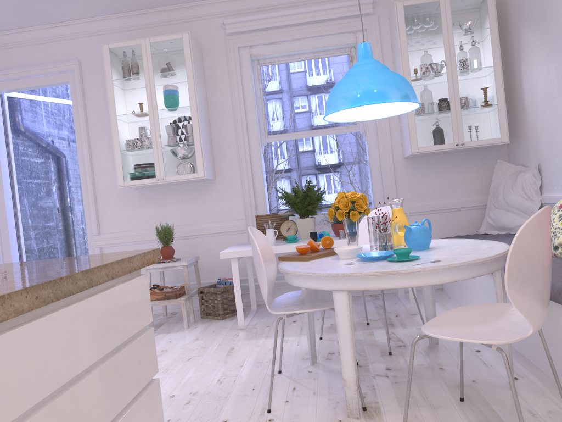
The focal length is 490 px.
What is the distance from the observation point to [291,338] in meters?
3.38

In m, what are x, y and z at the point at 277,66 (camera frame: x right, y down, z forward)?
(-0.04, -1.42, 4.79)

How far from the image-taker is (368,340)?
3.15 meters

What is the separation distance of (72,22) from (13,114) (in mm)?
1265

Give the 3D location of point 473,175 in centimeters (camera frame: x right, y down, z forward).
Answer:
(178, -33, 450)

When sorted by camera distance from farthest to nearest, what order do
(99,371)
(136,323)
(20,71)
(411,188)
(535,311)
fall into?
(20,71), (411,188), (535,311), (136,323), (99,371)

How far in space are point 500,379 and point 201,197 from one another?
3.19m

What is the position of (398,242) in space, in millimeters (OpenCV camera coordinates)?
(642, 172, 2654)

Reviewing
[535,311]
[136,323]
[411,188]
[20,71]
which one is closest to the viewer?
[136,323]

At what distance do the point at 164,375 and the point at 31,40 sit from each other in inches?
148

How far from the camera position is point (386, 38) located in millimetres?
4542

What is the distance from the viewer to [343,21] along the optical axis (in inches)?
180

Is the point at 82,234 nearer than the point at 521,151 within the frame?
No

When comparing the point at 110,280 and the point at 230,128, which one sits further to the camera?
the point at 230,128

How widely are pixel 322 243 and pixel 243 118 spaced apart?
2.26m

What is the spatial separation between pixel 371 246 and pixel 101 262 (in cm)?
174

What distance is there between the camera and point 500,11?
4.31 metres

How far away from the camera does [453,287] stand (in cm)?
399

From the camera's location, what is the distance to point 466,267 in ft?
6.54

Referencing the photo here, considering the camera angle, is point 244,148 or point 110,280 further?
point 244,148

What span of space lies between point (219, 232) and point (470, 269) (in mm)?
3047

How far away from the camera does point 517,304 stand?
4.97 ft

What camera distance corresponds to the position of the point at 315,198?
4.07 meters
